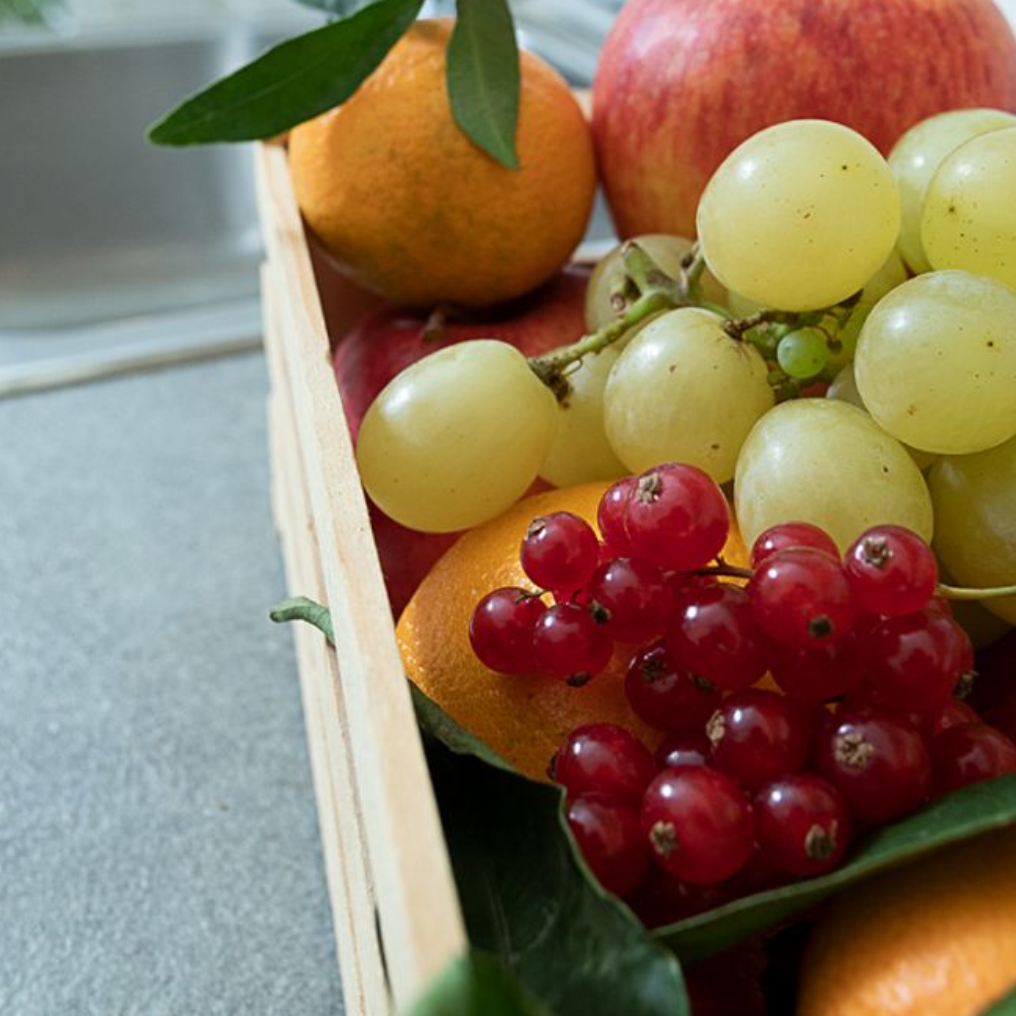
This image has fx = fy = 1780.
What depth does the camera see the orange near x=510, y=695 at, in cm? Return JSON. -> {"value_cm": 20.3}
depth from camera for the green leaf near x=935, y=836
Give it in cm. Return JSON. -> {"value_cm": 16.2}
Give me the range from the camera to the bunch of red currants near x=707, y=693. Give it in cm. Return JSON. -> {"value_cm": 18.9}
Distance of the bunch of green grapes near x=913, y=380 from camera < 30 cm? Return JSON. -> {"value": true}
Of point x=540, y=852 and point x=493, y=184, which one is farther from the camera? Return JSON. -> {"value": "point x=493, y=184"}
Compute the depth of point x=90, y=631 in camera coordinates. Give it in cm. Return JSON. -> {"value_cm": 30.2}
